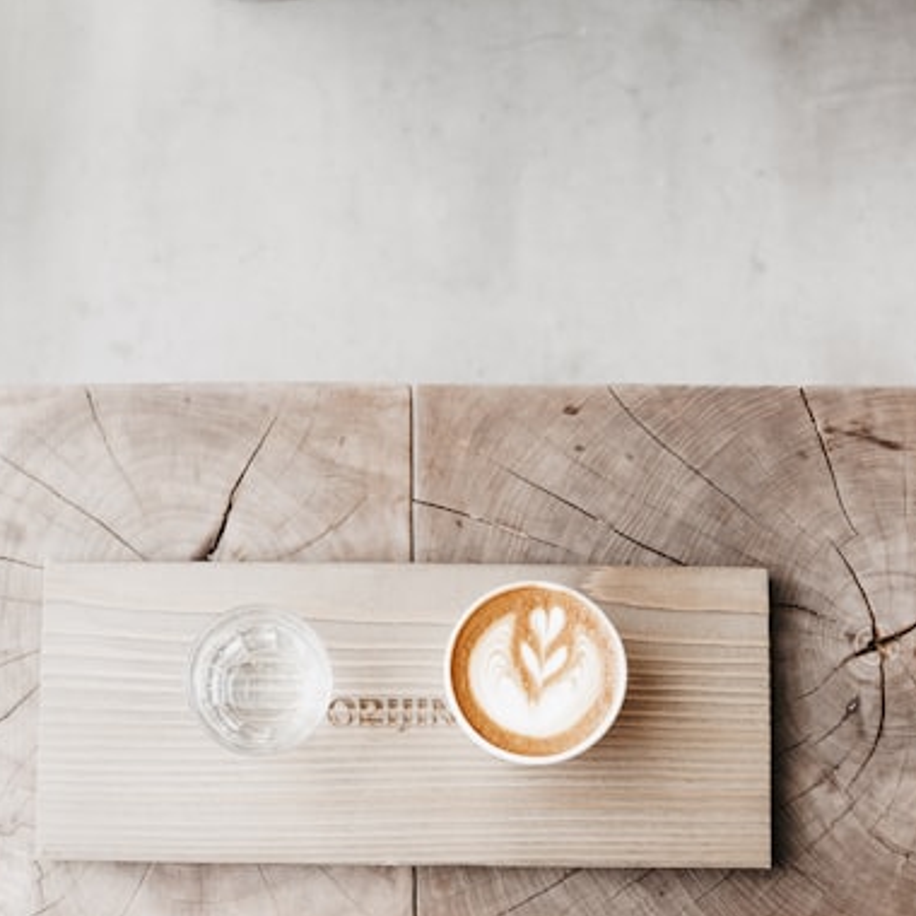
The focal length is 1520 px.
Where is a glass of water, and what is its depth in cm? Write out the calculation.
Location: (259, 680)
Edges: (251, 608), (266, 753)
Apparent size = sqrt((266 - 251)**2 + (753 - 608)**2) = 146 px
Physical size ~ 7.4 cm
Depth = focal length * physical size / apparent size = 1520 * 7.4 / 146 = 77.0 cm
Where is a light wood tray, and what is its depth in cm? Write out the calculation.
Location: (391, 731)
Edges: (44, 717), (767, 731)
Apparent size = sqrt((767 - 44)**2 + (731 - 717)**2) = 723 px
Physical size ~ 36.8 cm
Depth = focal length * physical size / apparent size = 1520 * 36.8 / 723 = 77.4 cm
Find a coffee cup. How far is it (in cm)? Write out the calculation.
Location: (536, 673)
Edges: (509, 584), (560, 762)
Apparent size = sqrt((560 - 509)**2 + (762 - 584)**2) = 185 px
Physical size ~ 9.2 cm
Depth = focal length * physical size / apparent size = 1520 * 9.2 / 185 = 75.6 cm
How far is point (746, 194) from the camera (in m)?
1.16
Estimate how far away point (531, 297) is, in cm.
115.5
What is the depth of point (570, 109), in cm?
117.0
